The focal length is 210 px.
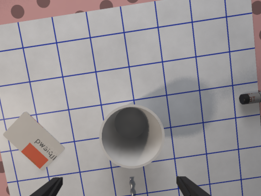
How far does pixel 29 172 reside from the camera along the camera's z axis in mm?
342

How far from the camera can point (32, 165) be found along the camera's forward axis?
34.1 centimetres

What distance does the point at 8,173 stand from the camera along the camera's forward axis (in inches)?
13.42

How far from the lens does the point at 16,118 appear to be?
0.33m

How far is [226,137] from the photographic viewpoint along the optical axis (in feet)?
1.13

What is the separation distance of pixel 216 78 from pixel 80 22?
22.6 centimetres

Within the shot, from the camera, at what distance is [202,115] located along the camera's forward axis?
341 millimetres

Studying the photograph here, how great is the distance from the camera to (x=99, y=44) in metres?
0.33

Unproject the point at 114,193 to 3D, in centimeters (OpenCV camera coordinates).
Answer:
(-2.7, 15.8, 34.9)

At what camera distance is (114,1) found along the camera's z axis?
0.32 metres

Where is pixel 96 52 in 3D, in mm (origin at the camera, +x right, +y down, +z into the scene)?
(-52, -70, 326)

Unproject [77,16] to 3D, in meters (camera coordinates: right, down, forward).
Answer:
(-0.080, -0.121, 0.321)

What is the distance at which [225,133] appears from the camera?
345 millimetres
